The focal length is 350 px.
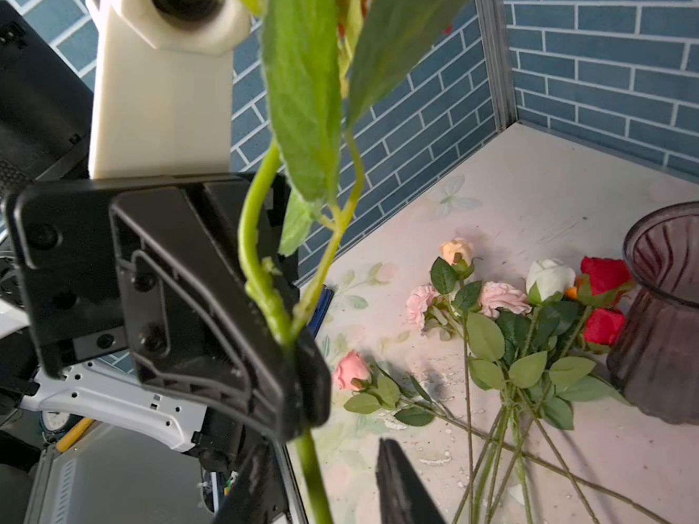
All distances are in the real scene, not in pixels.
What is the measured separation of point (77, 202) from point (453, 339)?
1.746ft

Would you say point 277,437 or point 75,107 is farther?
point 75,107

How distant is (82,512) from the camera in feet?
2.10

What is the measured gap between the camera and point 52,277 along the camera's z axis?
0.10 meters

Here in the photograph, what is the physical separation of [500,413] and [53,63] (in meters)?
0.51

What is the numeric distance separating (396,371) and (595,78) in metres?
0.55

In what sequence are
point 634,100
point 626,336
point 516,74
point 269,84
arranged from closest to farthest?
point 269,84, point 626,336, point 634,100, point 516,74

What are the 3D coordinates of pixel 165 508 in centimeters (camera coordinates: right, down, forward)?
(-31.1, 38.8, 57.4)

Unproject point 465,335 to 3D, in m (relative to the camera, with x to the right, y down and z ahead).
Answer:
(0.157, 0.094, 0.506)

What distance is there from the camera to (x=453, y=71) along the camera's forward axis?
2.392 feet

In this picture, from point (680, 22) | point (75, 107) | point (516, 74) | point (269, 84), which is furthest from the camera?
point (516, 74)

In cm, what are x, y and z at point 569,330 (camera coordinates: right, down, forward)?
(26.1, 7.5, 45.0)

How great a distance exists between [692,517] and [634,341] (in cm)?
16.0

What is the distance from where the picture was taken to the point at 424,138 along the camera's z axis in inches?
30.77

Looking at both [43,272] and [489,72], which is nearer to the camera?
[43,272]

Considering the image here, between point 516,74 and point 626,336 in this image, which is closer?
point 626,336

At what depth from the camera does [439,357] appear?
0.55m

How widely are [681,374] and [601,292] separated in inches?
4.43

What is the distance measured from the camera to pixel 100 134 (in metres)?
0.11

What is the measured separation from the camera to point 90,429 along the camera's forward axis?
758 millimetres

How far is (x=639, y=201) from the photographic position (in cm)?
57.2

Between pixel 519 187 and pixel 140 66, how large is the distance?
0.69 meters

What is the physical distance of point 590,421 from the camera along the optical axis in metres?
0.43
